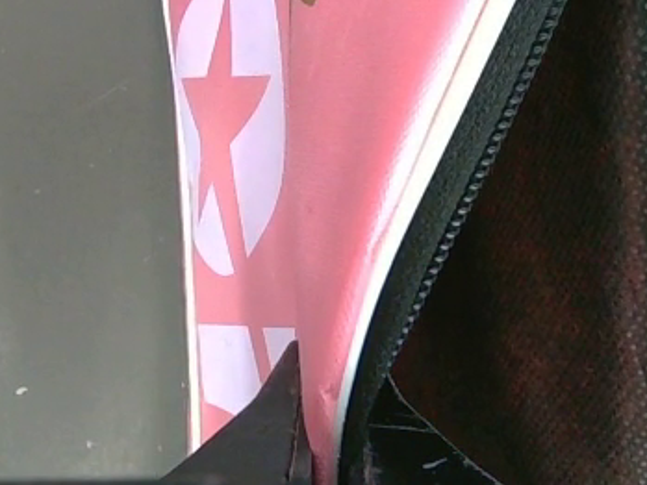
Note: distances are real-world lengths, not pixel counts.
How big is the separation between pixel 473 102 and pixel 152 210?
232 mm

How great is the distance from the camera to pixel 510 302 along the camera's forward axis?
14.4 centimetres

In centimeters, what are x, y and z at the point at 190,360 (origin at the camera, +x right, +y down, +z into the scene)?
(-5.6, 4.9, 30.2)

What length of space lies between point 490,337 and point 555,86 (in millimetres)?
51

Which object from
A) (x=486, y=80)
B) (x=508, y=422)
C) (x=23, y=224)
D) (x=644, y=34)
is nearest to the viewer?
(x=486, y=80)

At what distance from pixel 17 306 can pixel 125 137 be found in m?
0.079

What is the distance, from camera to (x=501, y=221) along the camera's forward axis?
14.2 centimetres

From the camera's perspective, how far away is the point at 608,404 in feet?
0.422

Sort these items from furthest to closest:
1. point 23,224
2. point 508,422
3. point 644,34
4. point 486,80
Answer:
1. point 23,224
2. point 508,422
3. point 644,34
4. point 486,80

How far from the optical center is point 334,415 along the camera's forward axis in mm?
102

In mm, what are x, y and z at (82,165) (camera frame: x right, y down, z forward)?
(-96, -31, 290)

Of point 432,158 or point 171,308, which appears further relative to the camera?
point 171,308

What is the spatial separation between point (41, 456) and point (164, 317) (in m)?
0.073

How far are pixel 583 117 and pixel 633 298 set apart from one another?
33 millimetres

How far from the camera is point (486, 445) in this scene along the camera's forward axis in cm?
14.9

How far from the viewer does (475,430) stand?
15.0 centimetres

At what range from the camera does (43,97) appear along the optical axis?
0.935ft

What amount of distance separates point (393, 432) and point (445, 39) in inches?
1.95

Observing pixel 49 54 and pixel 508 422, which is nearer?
pixel 508 422

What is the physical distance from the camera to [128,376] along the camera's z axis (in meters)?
0.297

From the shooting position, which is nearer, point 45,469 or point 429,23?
point 429,23

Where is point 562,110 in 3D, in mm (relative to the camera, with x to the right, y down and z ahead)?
(42, -23, 129)

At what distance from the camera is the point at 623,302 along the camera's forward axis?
127mm
